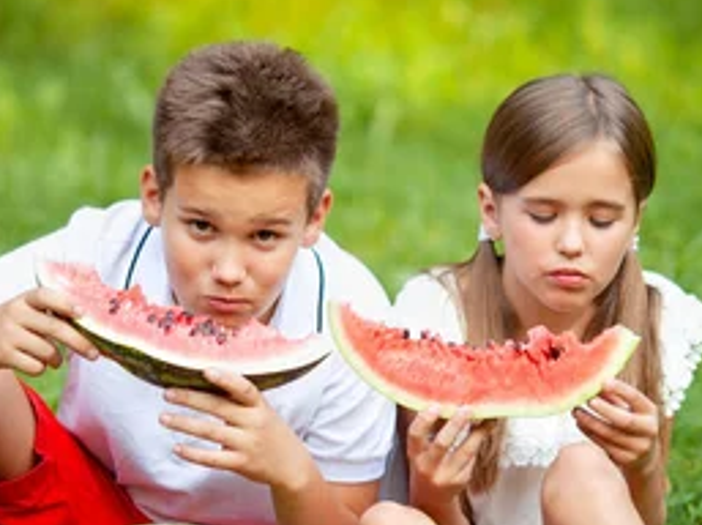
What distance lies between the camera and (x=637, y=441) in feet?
13.0

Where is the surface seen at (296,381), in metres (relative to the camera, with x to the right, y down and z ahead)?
(-0.12, 0.26, 4.11)

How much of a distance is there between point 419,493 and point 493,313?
0.50m

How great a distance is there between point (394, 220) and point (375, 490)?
3059 mm

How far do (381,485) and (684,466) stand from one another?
113 cm

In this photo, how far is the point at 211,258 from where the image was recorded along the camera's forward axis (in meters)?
3.98

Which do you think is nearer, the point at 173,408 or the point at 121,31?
the point at 173,408

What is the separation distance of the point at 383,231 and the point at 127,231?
2.84 m

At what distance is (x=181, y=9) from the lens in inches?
386

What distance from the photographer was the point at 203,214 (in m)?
3.96

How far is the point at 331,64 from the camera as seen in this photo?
30.3 feet

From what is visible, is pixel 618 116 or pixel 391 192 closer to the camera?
pixel 618 116

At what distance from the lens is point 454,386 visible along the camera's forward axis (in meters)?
3.96

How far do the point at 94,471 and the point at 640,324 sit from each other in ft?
4.23

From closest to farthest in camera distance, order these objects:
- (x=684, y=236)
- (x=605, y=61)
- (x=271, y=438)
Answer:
(x=271, y=438), (x=684, y=236), (x=605, y=61)

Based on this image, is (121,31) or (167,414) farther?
(121,31)

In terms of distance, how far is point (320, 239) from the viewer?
4440 millimetres

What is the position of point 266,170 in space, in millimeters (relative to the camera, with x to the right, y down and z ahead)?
(-175, -188, 3932)

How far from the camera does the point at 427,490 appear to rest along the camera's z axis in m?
4.09

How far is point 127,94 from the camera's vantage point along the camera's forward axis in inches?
340

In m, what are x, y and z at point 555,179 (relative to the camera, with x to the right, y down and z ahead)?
(0.44, -0.18, 4.16)

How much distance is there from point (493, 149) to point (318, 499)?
0.89m

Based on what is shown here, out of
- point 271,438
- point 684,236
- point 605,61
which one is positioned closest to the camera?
point 271,438
